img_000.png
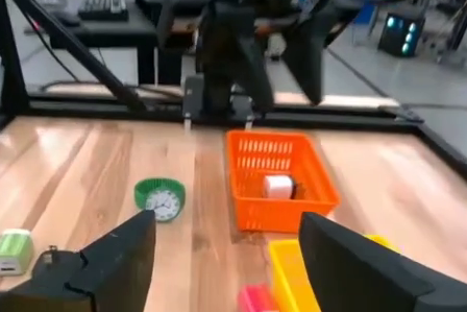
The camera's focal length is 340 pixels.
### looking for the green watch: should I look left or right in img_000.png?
left

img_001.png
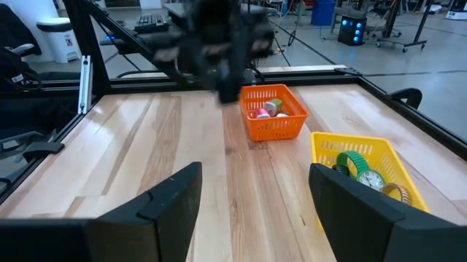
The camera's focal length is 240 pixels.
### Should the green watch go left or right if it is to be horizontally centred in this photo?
left

